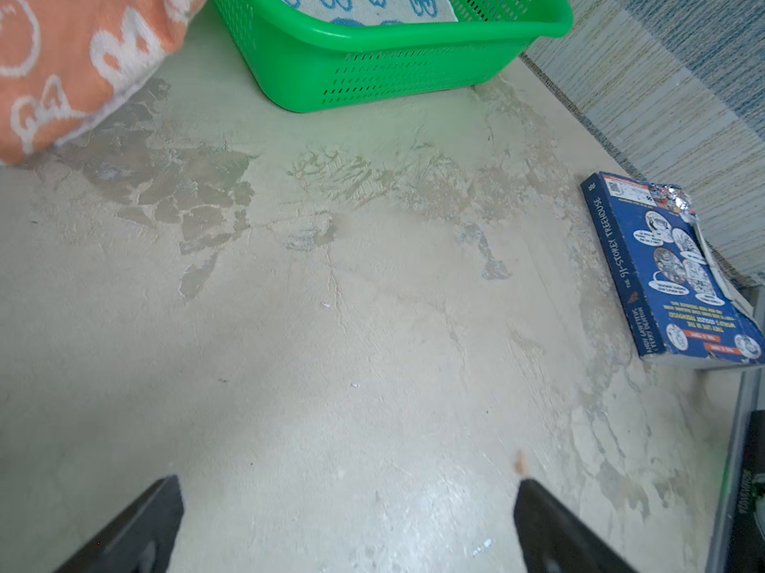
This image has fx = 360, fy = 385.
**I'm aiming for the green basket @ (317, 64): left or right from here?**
left

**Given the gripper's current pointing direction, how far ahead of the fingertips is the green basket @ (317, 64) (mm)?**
227 mm

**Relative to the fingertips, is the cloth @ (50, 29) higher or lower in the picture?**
higher

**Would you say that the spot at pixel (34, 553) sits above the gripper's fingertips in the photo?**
no

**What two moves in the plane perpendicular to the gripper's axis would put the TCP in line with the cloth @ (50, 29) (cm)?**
15.4 cm to the left; 10.3 cm up

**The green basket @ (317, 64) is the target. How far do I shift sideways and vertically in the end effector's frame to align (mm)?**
19 mm to the left; 88 mm up

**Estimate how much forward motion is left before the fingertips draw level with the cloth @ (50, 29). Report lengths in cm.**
15.8 cm

